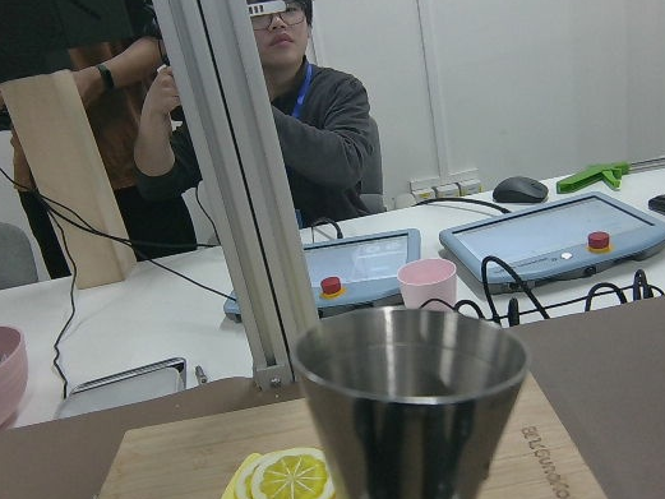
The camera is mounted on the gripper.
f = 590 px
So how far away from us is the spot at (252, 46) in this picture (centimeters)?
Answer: 42.7 cm
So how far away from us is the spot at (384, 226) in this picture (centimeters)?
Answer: 113.3 cm
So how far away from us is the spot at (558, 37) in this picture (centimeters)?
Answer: 230.2 cm
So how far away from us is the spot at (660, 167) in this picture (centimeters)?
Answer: 114.9 cm
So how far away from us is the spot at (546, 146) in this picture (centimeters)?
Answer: 246.3 cm
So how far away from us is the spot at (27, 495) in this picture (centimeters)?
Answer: 47.0 cm
